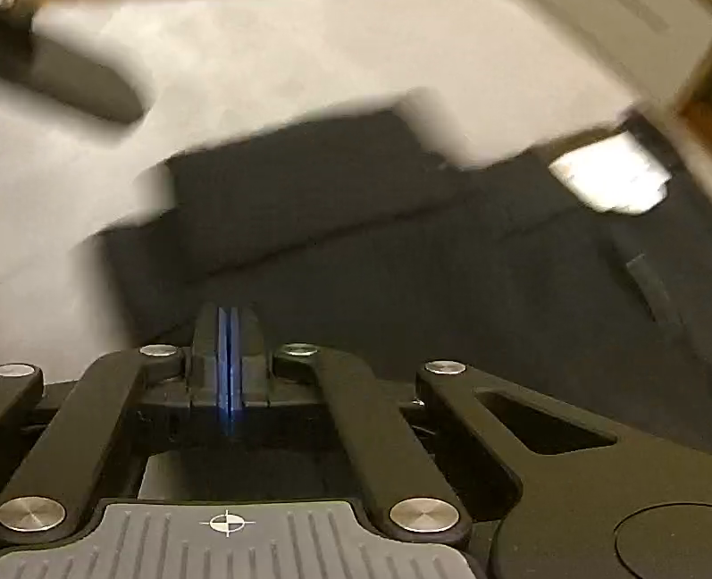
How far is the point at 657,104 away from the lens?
1.359 meters

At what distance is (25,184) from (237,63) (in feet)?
0.451

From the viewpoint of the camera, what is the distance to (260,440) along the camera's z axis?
9.1cm

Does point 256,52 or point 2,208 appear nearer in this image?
point 2,208

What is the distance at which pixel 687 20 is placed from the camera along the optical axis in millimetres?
1246

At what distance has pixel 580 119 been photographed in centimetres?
40.8

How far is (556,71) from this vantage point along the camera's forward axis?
17.43 inches

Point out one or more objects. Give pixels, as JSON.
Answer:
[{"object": "garment", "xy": [401, 230]}]

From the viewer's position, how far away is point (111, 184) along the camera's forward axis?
0.244 m

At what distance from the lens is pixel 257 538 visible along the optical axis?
0.058 m

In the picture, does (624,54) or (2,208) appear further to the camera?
(624,54)

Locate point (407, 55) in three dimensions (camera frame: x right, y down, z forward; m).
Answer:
(0.034, -0.138, 0.381)

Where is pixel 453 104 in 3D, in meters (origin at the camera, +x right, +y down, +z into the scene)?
(0.057, -0.102, 0.364)

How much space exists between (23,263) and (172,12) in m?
0.187

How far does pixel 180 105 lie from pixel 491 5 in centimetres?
30.6

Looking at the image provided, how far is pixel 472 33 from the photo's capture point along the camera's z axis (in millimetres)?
434

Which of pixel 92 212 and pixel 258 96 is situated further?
pixel 258 96

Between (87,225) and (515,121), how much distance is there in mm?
253
